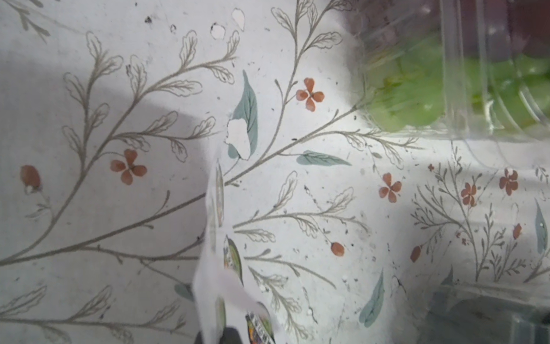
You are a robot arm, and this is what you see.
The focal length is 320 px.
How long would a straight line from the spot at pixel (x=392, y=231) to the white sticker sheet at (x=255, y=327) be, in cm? That's roughly 8.1 centimeters.
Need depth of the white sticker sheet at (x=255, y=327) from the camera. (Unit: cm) The depth is 13.3 centimeters.
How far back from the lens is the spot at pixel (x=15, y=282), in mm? Somewhere near 95 millimeters.
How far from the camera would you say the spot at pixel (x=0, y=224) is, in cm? Estimated at 9.3 centimeters.
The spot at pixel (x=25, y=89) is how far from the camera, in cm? Depth: 9.6 centimeters.
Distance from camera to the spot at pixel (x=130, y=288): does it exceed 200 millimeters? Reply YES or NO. NO.
